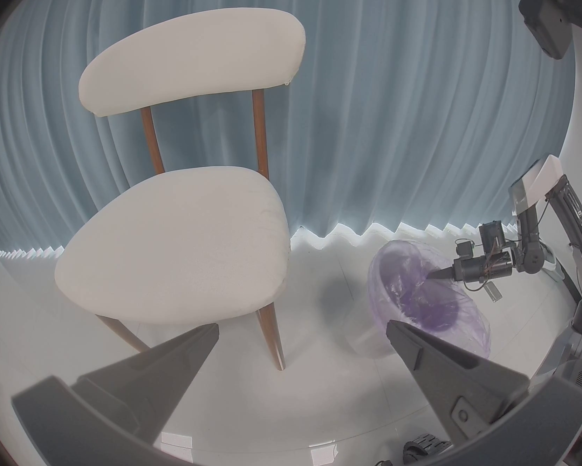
In the real scene, the surface at column 343, row 278 and the surface at column 353, row 164 are separated by 50.3cm, point to point.
In camera coordinates, the surface at column 368, row 153 has a depth of 72.1cm.
The distance of the surface at column 282, row 388 from the surface at column 368, row 153 is about 94.6cm.
Measured from the camera, the surface at column 353, row 164 is 73.0cm away.
Taking depth into account, the surface at column 299, row 373 and the surface at column 409, row 156 are 97.8cm apart.
